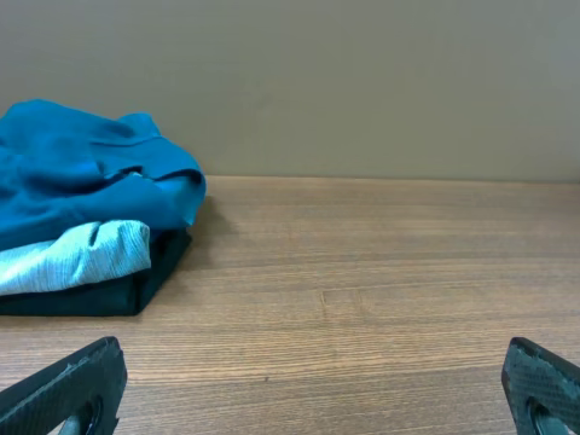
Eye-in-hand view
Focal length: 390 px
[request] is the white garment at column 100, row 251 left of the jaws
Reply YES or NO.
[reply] YES
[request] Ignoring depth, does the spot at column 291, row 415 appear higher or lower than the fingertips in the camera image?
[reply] lower
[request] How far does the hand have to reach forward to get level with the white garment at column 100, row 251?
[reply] 195 mm
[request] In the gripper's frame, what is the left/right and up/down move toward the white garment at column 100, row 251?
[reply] 172 mm to the left, 88 mm down
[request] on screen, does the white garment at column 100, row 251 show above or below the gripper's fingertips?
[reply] above
